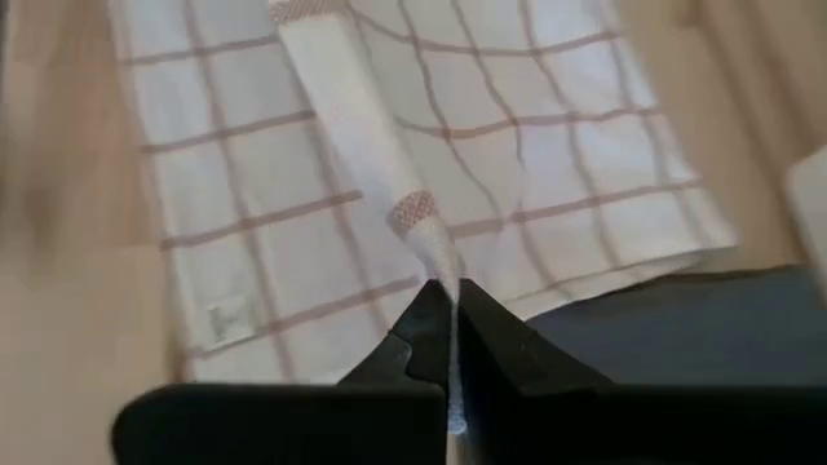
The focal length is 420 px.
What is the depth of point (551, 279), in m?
0.271
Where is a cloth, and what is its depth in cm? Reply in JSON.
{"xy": [578, 213], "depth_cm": 28.6}
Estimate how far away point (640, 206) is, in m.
0.294
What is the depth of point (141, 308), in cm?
23.9
